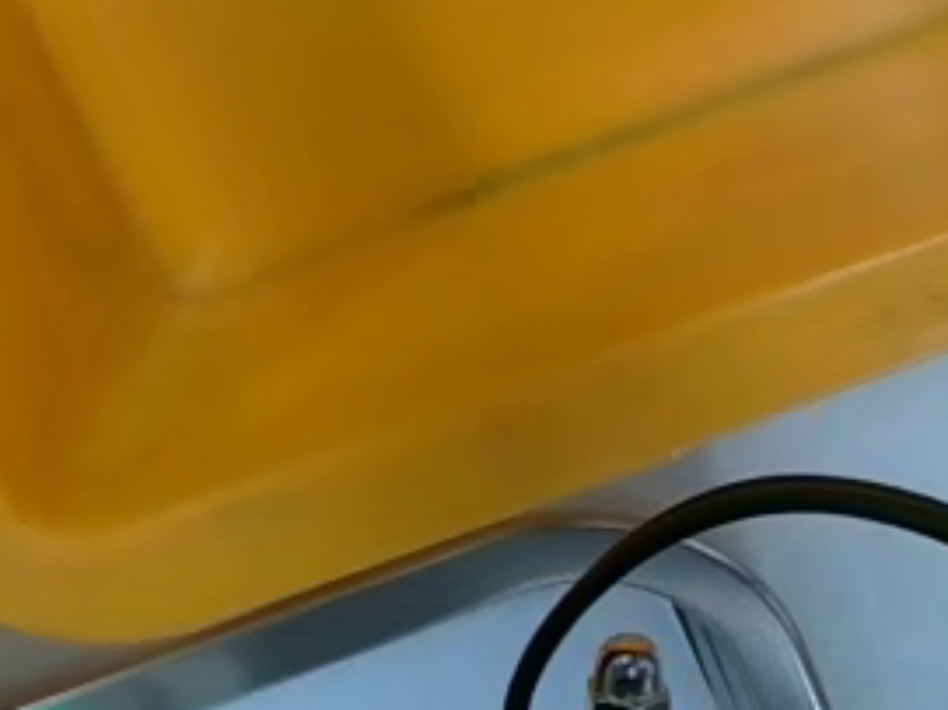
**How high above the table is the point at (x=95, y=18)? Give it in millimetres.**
0

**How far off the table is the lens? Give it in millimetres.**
214

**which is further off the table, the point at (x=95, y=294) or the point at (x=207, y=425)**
point at (x=207, y=425)

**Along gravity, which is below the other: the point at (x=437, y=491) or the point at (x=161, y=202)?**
point at (x=161, y=202)

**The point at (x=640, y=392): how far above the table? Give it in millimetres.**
67

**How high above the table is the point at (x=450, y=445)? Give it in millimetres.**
66

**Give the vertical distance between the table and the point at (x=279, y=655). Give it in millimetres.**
26

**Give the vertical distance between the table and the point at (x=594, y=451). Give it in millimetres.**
67

